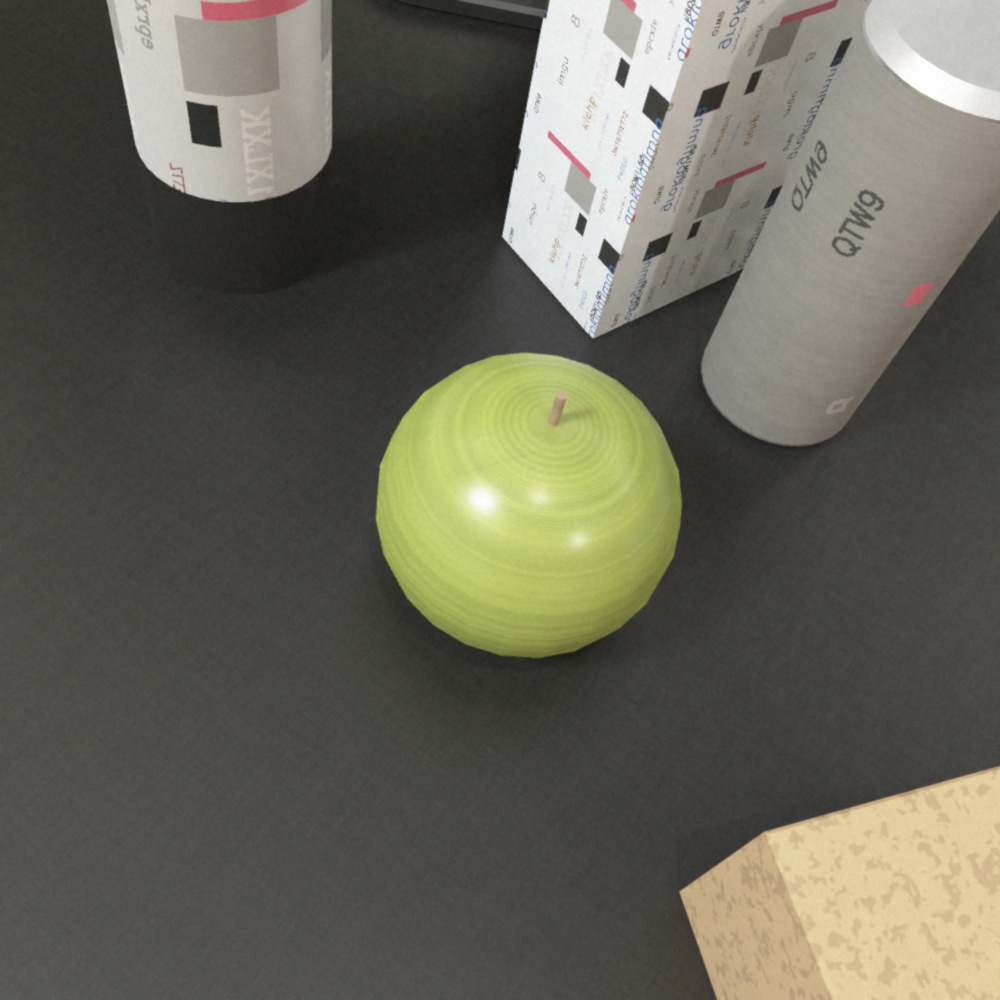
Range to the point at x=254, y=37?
261 millimetres
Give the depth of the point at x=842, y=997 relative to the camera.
188 millimetres
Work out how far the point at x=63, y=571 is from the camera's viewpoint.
276 millimetres
